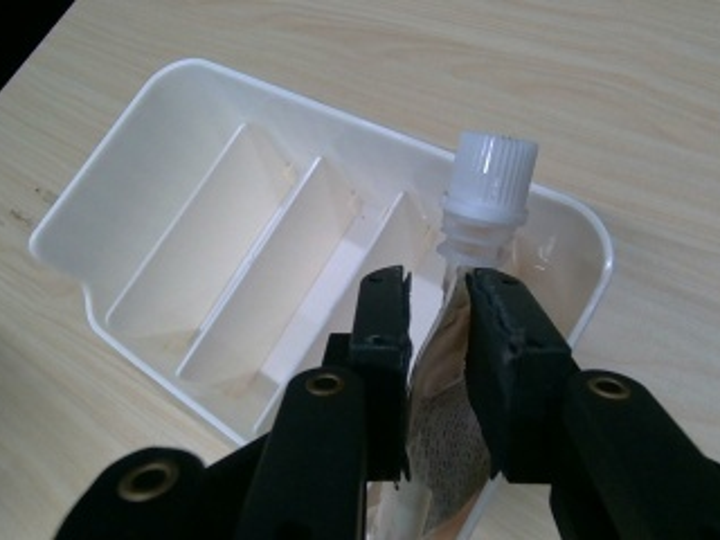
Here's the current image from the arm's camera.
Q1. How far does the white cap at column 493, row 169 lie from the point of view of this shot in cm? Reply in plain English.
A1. Looks like 10.0 cm.

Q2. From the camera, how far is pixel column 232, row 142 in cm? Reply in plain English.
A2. It's about 25.8 cm away.

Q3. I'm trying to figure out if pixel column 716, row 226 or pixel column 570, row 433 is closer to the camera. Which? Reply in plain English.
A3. It looks like pixel column 570, row 433 is nearer.

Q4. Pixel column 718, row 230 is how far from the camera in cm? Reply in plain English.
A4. Roughly 23.2 cm.

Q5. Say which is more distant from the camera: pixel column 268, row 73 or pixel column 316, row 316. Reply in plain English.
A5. Pixel column 268, row 73 is further.

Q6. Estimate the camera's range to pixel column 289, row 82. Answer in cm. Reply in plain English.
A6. The camera is 34.8 cm from pixel column 289, row 82.

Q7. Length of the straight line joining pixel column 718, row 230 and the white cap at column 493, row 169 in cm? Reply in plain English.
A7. Looks like 20.0 cm.

